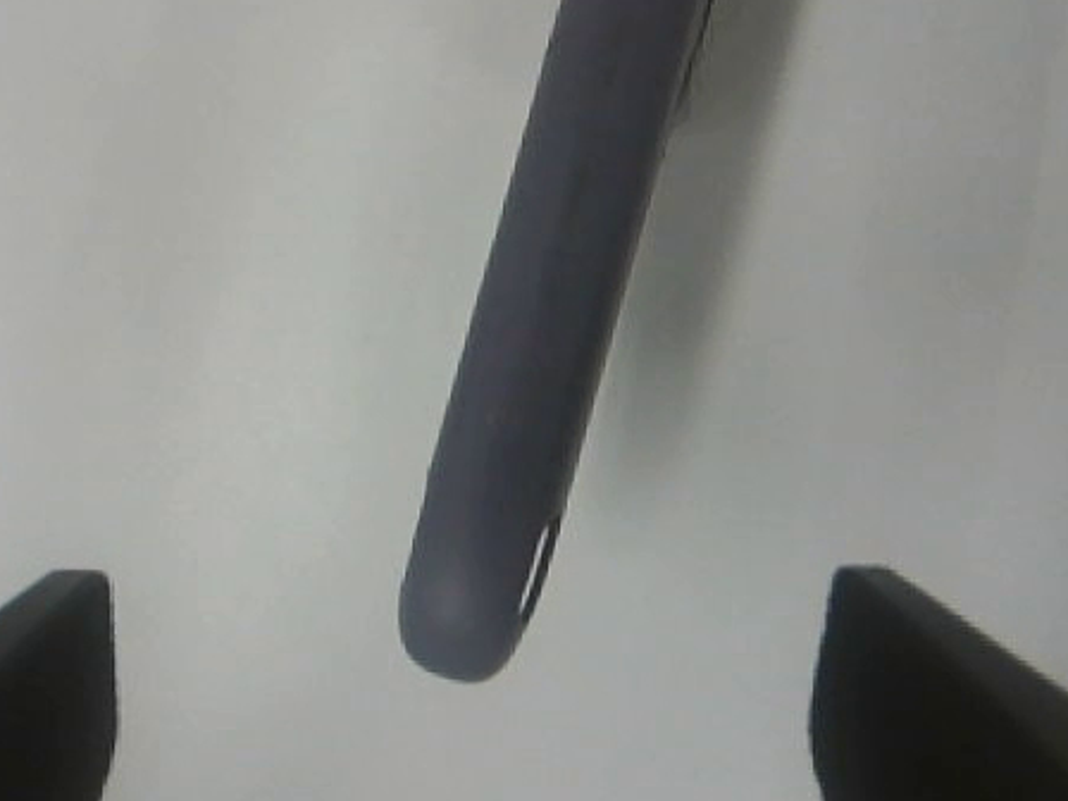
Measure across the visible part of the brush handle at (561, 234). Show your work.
Physical span ≈ 2.7 cm
Opposite edges: (501, 217), (632, 254)
Apparent span = √((632 − 501)² + (254 − 217)²) = 136 px
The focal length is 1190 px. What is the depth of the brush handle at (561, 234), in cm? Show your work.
Depth = focal length × physical span / apparent span = 1190 × 2.7 / 136 = 23.6 cm
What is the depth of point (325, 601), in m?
0.36
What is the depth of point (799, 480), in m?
0.35
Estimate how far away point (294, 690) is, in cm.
36.6
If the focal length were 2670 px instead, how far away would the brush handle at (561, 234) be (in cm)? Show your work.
Depth = focal length × physical span / apparent span = 2670 × 2.7 / 136 = 53.0 cm
